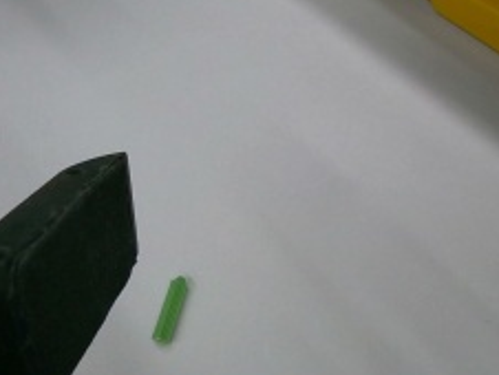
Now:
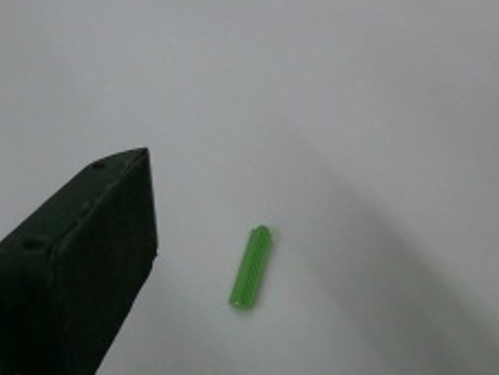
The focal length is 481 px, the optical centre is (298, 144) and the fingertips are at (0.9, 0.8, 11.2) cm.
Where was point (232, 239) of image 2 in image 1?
[155, 287]
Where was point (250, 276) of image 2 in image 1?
[169, 317]
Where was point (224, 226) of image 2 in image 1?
[147, 276]
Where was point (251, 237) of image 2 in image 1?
[171, 286]
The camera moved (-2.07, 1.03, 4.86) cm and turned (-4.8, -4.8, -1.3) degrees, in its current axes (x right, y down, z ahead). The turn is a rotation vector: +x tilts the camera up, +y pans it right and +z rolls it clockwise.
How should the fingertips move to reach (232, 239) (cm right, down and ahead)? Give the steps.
Match in image 1: (155, 287)
Lens distortion: small
With the camera's turn undone = (155, 287) rotated by (4.8, 4.8, 1.3) degrees = (198, 239)
Parallax in x = 198 - 232 = -34 px
Pixels from centre = 198 - 298 = -100 px
Depth = (focal length · move right - pixels from centre · move ahead) / parallax = (481 · (-2.07) - (-100) · 4.86) / (-34) = (-995.67 - (-486)) / (-34) = -509.67 / (-34) = 15.0 cm
Right of the camera = (x - centre x) · depth / focal length = (232 - 298) · 15.0 / 481 = -2.1 cm
Down from the camera = (y - centre y) · depth / focal length = (239 - 144) · 15.0 / 481 = 3.0 cm
Offset = (right, down, depth) - fingertips = (-2.1, 3.0, 15.0) - (0.9, 0.8, 11.2) = (-3.0, 2.2, 3.8) cm
Between the fingers? no
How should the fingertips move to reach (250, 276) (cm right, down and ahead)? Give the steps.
Match in image 1: (169, 317)
Lens distortion: small
With the camera's turn undone = (169, 317) rotated by (4.8, 4.8, 1.3) degrees = (211, 268)
Parallax in x = 211 - 250 = -39 px
Pixels from centre = 211 - 298 = -87 px
Depth = (focal length · move right - pixels from centre · move ahead) / parallax = (481 · (-2.07) - (-87) · 4.86) / (-39) = (-995.67 - (-422.82)) / (-39) = -572.85 / (-39) = 14.7 cm
Right of the camera = (x - centre x) · depth / focal length = (250 - 298) · 14.7 / 481 = -1.5 cm
Down from the camera = (y - centre y) · depth / focal length = (276 - 144) · 14.7 / 481 = 4.0 cm
Offset = (right, down, depth) - fingertips = (-1.5, 4.0, 14.7) - (0.9, 0.8, 11.2) = (-2.4, 3.2, 3.5) cm
Between the fingers? no
